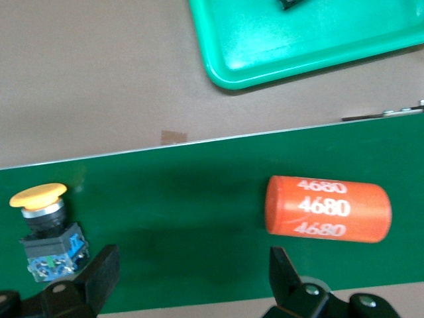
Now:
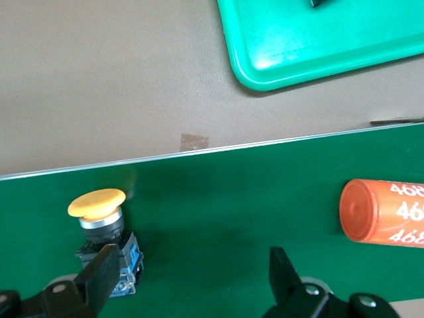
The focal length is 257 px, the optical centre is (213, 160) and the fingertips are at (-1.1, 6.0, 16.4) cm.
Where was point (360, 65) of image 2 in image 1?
[329, 64]
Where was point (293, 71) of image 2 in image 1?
[263, 71]
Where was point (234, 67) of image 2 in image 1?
[206, 68]
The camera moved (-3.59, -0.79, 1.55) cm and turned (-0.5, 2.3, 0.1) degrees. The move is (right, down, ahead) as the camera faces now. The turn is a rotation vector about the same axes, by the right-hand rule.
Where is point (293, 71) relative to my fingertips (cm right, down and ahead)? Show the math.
Same point in image 1: (263, 71)
Lens distortion: small
Without the rotation = (263, 71) rotated by (0.5, -2.3, -0.1) degrees = (252, 69)
Parallax in x = 252 - 293 = -41 px
Pixels from centre = 252 - 213 = 39 px
Depth = (focal length * move right - pixels from centre * move ahead) / parallax = (257 * (-3.59) - 39 * 1.55) / (-41) = (-922.63 - 60.45) / (-41) = -983.08 / (-41) = 24.0 cm
Right of the camera = (x - centre x) * depth / focal length = (293 - 213) * 24.0 / 257 = 7.5 cm
Down from the camera = (y - centre y) * depth / focal length = (71 - 160) * 24.0 / 257 = -8.3 cm
Offset = (right, down, depth) - fingertips = (7.5, -8.3, 24.0) - (-1.1, 6.0, 16.4) = (8.6, -14.3, 7.6) cm
If I closed now, would that point be between the fingertips? no
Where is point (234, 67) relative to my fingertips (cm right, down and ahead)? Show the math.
Same point in image 1: (206, 68)
Lens distortion: small
Without the rotation = (206, 68) rotated by (0.5, -2.3, -0.1) degrees = (195, 65)
Parallax in x = 195 - 234 = -39 px
Pixels from centre = 195 - 213 = -18 px
Depth = (focal length * move right - pixels from centre * move ahead) / parallax = (257 * (-3.59) - (-18) * 1.55) / (-39) = (-922.63 - (-27.9)) / (-39) = -894.73 / (-39) = 22.9 cm
Right of the camera = (x - centre x) * depth / focal length = (234 - 213) * 22.9 / 257 = 1.9 cm
Down from the camera = (y - centre y) * depth / focal length = (67 - 160) * 22.9 / 257 = -8.3 cm
Offset = (right, down, depth) - fingertips = (1.9, -8.3, 22.9) - (-1.1, 6.0, 16.4) = (3.0, -14.3, 6.5) cm
If I closed now, would that point be between the fingertips? no
